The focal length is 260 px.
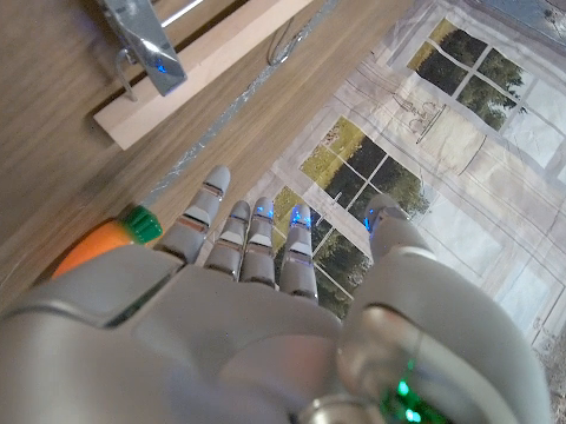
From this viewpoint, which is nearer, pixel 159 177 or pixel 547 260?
pixel 159 177

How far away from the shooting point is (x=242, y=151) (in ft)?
1.221

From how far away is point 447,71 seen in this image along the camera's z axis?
59.4 cm

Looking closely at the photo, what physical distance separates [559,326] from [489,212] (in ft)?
0.789

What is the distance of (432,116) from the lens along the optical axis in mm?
569

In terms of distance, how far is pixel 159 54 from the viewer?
130mm

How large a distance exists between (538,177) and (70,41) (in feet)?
2.487

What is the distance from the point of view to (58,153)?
15.5 centimetres

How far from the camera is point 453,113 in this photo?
0.570 metres

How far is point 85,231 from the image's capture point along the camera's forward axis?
21.3 centimetres

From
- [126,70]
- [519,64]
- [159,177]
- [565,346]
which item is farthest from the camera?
[519,64]

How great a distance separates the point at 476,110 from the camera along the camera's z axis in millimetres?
571

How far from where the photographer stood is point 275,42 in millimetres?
263

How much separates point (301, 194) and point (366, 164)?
151 millimetres

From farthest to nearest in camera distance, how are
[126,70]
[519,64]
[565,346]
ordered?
[519,64], [565,346], [126,70]

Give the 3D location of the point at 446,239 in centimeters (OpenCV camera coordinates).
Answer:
(32.9, 5.2, 51.7)

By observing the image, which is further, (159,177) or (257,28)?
(159,177)

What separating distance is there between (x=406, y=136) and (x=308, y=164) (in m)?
0.220

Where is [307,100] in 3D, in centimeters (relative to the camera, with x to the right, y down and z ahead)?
(4.3, -17.9, 46.4)

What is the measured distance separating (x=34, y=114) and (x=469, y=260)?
635 mm

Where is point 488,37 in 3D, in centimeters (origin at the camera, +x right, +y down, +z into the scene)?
(48.3, -37.8, 61.4)

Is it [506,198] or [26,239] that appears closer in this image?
[26,239]

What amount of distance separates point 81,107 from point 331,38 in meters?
0.333
